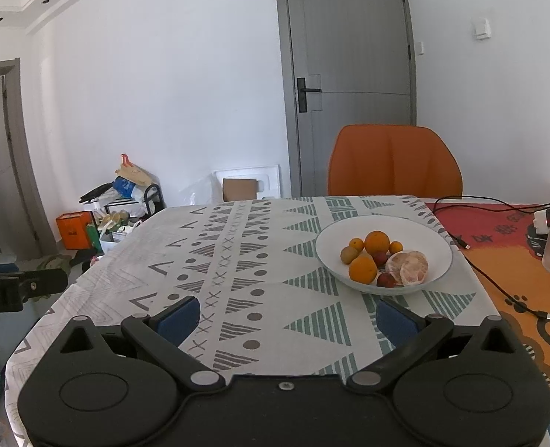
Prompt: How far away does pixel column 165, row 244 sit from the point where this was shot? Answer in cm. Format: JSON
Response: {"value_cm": 52.4}

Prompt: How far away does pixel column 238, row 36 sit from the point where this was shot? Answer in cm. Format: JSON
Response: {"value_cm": 151.1}

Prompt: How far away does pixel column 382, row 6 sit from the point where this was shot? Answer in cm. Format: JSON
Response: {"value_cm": 130.6}

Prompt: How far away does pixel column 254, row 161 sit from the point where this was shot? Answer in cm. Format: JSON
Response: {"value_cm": 186.9}

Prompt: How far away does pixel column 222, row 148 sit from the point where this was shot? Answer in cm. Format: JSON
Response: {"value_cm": 184.7}

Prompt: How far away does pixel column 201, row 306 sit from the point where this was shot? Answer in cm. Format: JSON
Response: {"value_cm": 35.4}

